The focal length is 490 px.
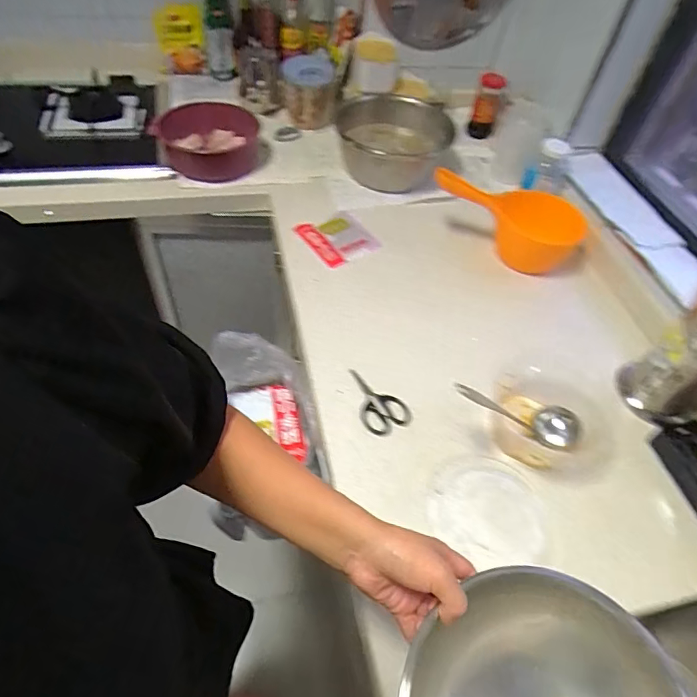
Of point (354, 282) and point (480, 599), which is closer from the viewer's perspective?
point (480, 599)

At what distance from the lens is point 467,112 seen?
4.290 ft

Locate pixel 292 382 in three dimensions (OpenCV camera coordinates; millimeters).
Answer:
(-90, 54, 785)

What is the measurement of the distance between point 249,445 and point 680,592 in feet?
1.853

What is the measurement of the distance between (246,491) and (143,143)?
2.895 feet

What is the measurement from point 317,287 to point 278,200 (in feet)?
0.841

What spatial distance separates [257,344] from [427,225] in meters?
0.433

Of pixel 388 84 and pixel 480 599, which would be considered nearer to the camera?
pixel 480 599

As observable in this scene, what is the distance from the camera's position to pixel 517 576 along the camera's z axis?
0.418m

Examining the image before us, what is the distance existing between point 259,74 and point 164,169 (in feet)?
1.291

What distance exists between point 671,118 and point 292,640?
1517mm

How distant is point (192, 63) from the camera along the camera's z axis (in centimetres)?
127.8

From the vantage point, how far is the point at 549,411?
27.44 inches

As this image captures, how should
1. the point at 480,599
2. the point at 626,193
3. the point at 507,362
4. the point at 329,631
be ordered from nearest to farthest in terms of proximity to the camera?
the point at 480,599 < the point at 507,362 < the point at 626,193 < the point at 329,631

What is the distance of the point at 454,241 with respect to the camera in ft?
3.112

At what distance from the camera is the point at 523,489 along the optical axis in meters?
0.629

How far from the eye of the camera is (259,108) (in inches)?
44.70

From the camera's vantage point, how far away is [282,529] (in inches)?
15.65

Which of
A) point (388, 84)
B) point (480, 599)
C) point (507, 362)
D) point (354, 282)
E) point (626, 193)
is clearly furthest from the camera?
point (388, 84)

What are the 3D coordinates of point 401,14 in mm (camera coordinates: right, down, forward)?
(116, -735, 1068)

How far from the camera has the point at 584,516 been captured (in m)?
0.619

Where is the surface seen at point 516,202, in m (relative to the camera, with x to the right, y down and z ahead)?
(0.311, -0.270, 0.900)
